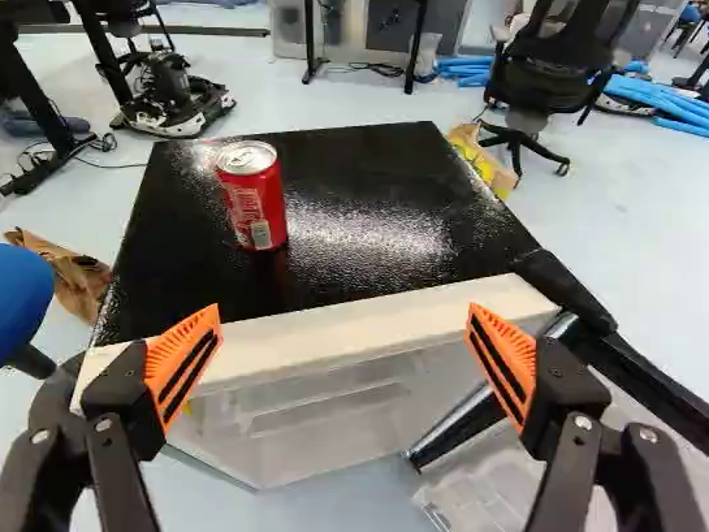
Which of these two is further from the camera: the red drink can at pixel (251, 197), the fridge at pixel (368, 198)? Probably the fridge.
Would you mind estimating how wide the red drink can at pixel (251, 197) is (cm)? 5.3cm wide.
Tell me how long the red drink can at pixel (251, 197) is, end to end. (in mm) About 112mm.
